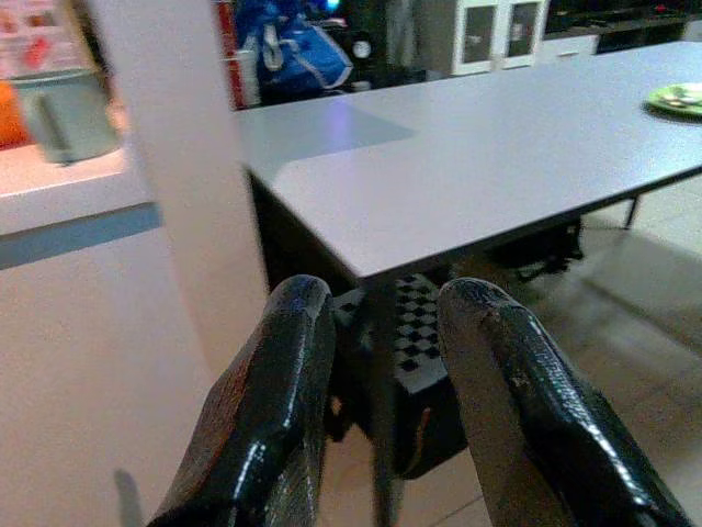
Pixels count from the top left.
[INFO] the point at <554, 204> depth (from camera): 47.5 centimeters
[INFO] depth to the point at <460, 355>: 9.2 centimeters
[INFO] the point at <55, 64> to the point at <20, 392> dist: 44.7 centimeters
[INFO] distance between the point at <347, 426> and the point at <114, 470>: 52.2 centimeters
